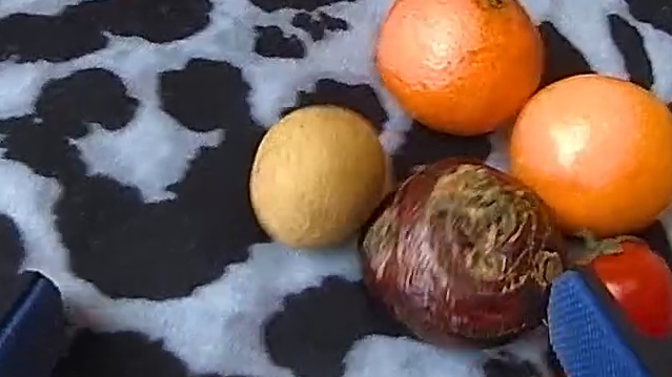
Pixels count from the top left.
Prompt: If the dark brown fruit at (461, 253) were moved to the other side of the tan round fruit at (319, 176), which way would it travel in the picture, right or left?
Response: left

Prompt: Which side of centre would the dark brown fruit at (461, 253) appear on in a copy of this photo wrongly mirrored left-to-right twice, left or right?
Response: right

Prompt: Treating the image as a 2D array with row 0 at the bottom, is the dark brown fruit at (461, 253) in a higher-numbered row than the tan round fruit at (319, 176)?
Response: no

